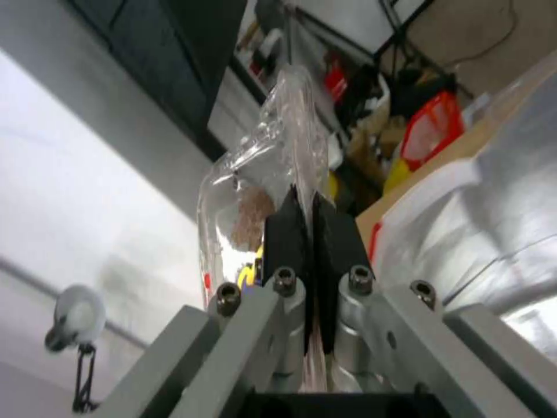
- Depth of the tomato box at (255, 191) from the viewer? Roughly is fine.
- approx. 16cm
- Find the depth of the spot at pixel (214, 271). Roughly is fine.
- approx. 17cm
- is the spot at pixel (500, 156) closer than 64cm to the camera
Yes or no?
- yes
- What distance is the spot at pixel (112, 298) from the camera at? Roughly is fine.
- approx. 96cm
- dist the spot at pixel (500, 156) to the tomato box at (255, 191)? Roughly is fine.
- approx. 27cm
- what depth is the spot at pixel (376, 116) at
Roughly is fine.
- approx. 177cm
